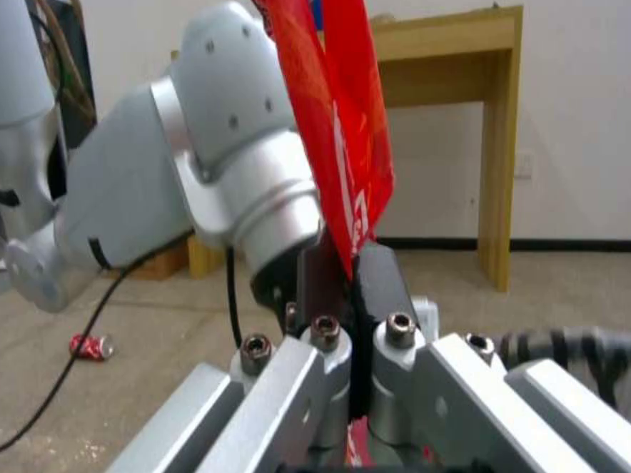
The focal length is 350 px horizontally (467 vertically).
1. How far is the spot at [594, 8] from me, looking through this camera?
1.58 meters.
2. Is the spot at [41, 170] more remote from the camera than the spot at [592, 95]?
Nope.
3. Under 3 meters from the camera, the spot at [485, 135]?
Yep.
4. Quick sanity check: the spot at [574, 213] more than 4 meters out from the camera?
Nope.
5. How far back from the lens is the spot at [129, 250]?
0.35 meters.
